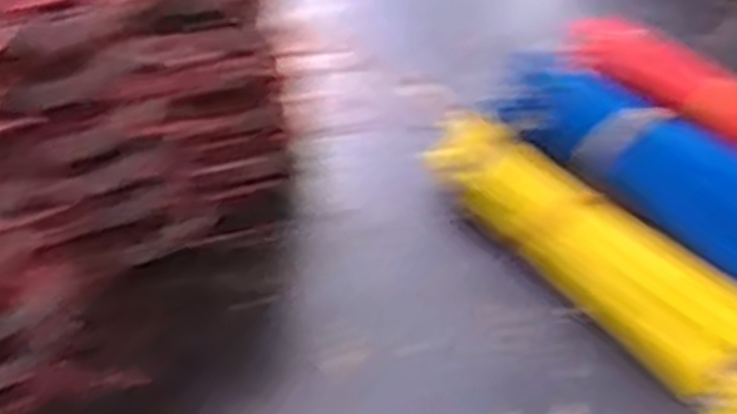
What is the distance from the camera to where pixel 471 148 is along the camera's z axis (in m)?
0.644

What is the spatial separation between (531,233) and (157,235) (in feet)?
0.694

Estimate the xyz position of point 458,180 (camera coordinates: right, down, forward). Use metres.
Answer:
(0.053, -0.016, 0.645)

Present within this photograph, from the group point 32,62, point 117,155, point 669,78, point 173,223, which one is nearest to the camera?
point 32,62

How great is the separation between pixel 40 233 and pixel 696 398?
0.341 meters

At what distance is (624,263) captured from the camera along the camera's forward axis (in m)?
0.606

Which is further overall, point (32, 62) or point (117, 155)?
point (117, 155)

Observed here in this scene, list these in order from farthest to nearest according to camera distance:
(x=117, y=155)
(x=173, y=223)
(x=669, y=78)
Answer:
(x=669, y=78), (x=173, y=223), (x=117, y=155)

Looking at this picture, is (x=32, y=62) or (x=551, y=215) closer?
(x=32, y=62)

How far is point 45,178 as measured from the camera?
53.2 centimetres

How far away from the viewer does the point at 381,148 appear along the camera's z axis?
0.679m

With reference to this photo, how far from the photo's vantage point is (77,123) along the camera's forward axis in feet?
1.740

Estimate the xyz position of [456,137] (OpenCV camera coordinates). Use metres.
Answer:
(0.053, -0.042, 0.658)

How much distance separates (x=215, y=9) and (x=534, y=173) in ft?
0.679

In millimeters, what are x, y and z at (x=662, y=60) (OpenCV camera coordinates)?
(193, -96, 724)

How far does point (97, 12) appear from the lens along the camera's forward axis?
1.638 feet

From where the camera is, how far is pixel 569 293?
0.604 m

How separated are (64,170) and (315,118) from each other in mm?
179

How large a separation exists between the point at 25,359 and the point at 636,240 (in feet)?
1.101

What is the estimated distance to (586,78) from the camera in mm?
708

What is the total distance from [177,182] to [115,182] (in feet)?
0.139

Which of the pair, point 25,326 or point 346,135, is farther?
point 346,135

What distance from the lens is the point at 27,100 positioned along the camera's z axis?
0.504m
